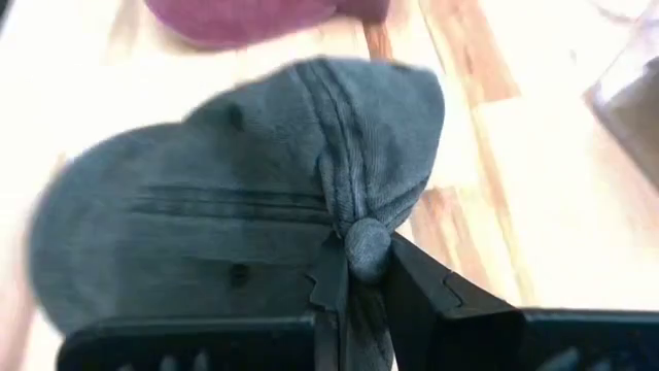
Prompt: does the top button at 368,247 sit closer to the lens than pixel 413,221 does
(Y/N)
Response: Y

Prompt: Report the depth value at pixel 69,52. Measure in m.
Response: 0.277 m from the camera.

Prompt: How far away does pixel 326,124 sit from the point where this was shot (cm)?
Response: Maybe 10.0 cm.

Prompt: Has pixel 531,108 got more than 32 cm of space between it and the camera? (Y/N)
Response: N

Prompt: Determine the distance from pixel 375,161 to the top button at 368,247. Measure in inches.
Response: 1.0 in or so.

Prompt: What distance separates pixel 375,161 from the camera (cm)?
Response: Roughly 9.4 cm from the viewpoint.

